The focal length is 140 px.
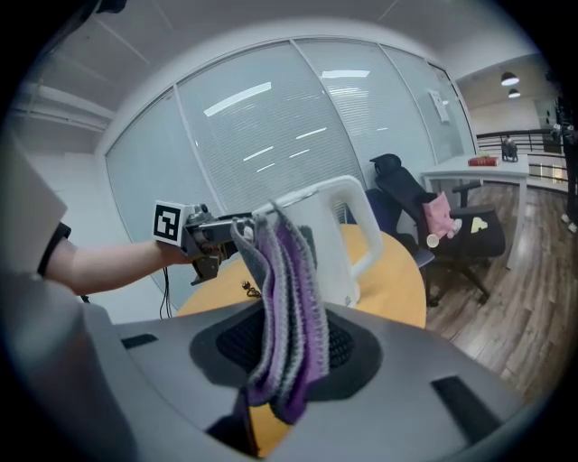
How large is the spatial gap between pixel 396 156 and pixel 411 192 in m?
0.339

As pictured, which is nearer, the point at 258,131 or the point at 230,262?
the point at 258,131

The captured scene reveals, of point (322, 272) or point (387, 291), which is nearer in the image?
point (322, 272)

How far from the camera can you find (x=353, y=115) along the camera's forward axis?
83.0cm

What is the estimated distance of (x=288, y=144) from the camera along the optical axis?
86.7 cm

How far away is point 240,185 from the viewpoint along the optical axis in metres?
0.903

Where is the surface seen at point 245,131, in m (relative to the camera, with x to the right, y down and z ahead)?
(-0.322, -0.714, 0.813)

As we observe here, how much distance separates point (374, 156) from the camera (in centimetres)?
92.2

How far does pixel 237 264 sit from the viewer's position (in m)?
0.828

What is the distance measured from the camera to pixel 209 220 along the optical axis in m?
0.223

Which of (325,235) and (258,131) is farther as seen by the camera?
(258,131)

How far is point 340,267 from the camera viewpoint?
0.220 metres

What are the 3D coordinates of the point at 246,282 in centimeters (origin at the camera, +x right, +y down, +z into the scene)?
(-18.0, 20.8, 51.8)

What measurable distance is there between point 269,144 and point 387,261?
0.965 m

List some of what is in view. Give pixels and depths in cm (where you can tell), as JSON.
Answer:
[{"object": "cloth", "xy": [284, 307]}, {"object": "kettle", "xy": [331, 249], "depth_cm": 20.9}]

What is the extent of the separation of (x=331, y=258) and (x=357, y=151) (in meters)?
1.060

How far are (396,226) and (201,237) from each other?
118.1 centimetres

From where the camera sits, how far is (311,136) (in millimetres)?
863
